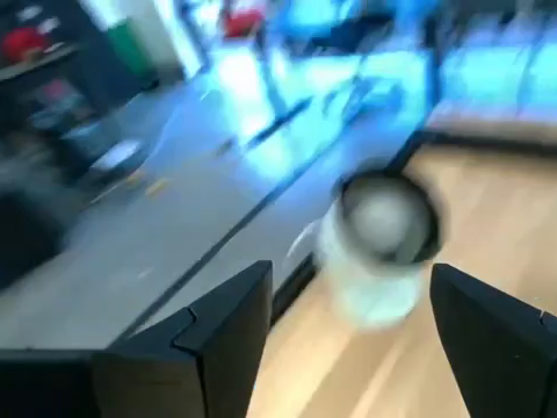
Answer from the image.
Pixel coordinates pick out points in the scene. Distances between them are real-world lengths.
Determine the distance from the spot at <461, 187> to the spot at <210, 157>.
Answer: 2621 mm
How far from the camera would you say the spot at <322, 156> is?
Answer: 2533 mm
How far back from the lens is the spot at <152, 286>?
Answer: 2011 mm
